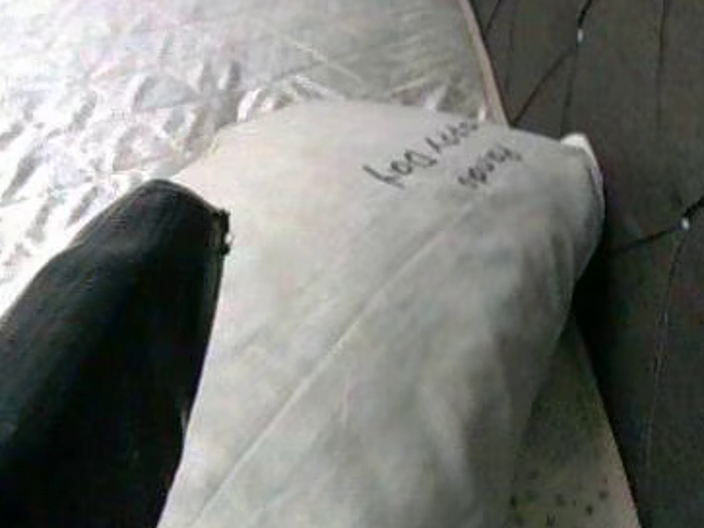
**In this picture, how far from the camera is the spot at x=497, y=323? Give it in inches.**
I'd say 17.8 inches.

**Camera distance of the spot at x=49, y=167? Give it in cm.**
Maybe 78.0 centimetres.

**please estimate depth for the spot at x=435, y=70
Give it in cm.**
Approximately 101.0 centimetres.

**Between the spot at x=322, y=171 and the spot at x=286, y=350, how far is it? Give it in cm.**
~15.6 centimetres

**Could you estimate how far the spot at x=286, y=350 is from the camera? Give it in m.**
The camera is 0.390 metres from the spot at x=286, y=350.

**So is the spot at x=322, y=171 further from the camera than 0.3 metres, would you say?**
yes

